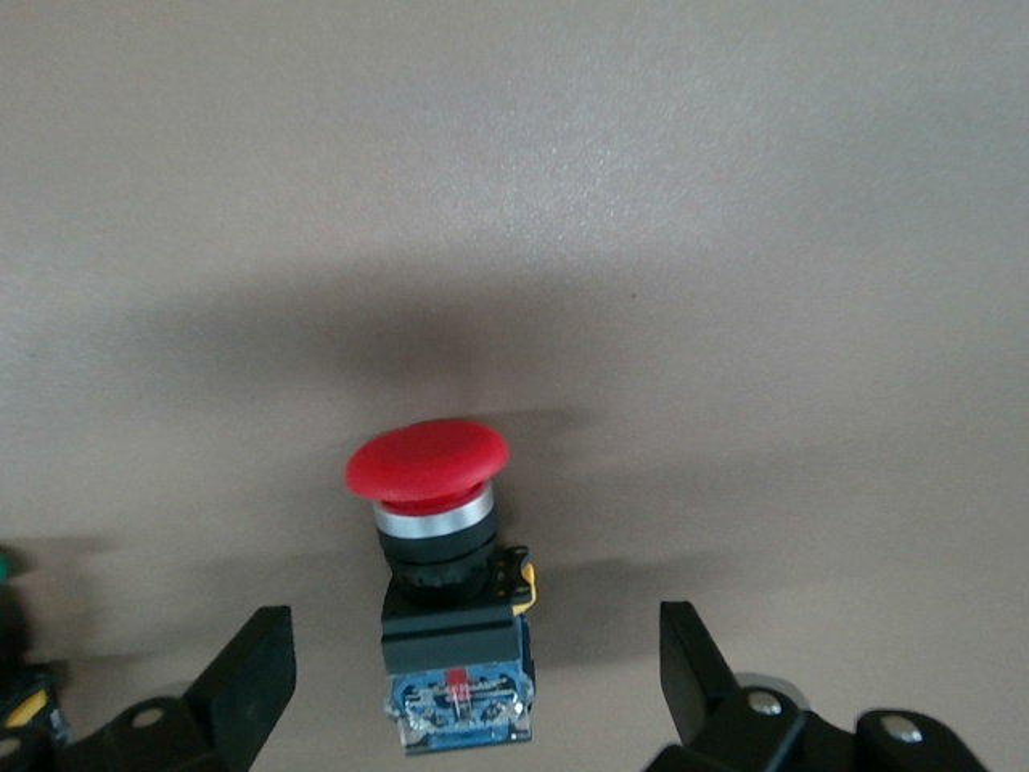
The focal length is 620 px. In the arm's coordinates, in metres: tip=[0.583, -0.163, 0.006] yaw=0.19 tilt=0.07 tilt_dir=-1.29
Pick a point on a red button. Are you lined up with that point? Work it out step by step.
Red button: pixel (430, 578)
Going straight down, the gripper lands at: (477, 615)
Offset right in the image ≈ -0.010 m
Offset up in the image ≈ 0.016 m
Image right, in the arm's axes = (cos(yaw), sin(yaw)) = (cos(0.19), sin(0.19)) = (0.982, 0.189)
Image up, in the arm's axes = (-sin(yaw), cos(yaw)) = (-0.189, 0.982)
Move = offset right × image right + offset up × image up = -0.010 × (0.982, 0.189) + 0.016 × (-0.189, 0.982) = (-0.013, 0.014) m
Goal = tip + move = (0.583, -0.163) + (-0.013, 0.014) = (0.570, -0.149) m
Length of the move = √((-0.013)² + 0.014²) = 0.019 m
Lined up (within 0.02 m)? 0.019 < 0.02, so yes
